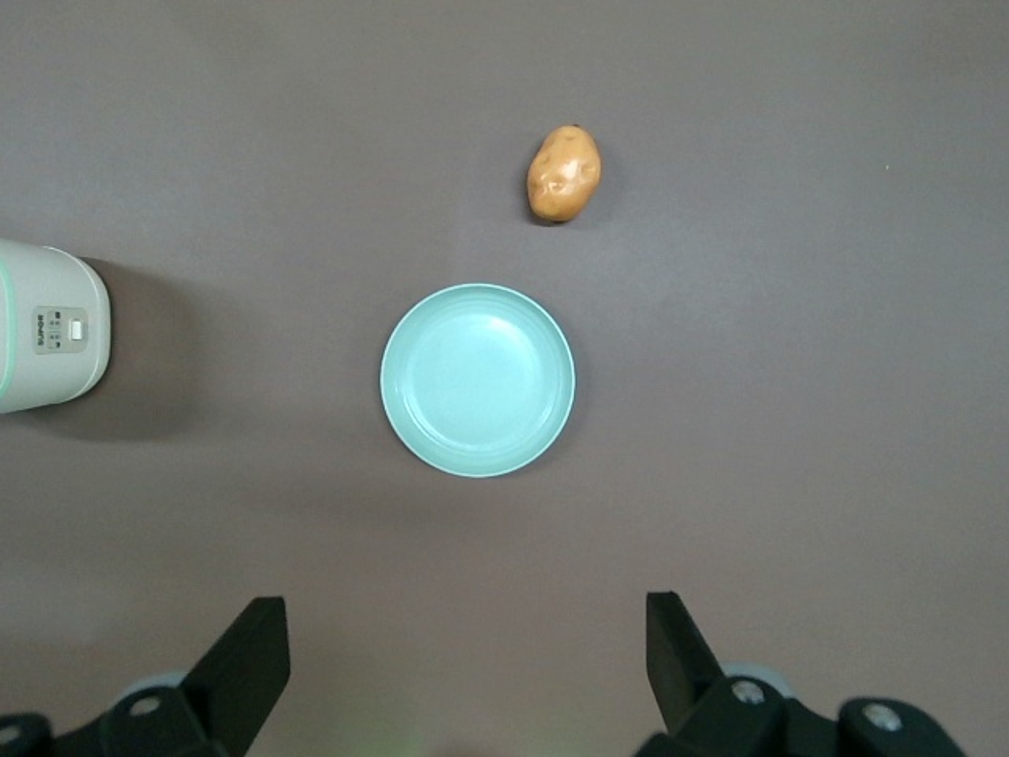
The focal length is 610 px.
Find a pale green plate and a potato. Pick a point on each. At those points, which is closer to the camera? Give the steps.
Pale green plate: pixel (478, 366), depth ≈ 63.2 cm
Potato: pixel (565, 172), depth ≈ 57.3 cm
Depths: 57.3 < 63.2
Closer to the camera: potato
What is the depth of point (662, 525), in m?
0.653
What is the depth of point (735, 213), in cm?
62.6
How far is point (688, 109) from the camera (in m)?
0.619
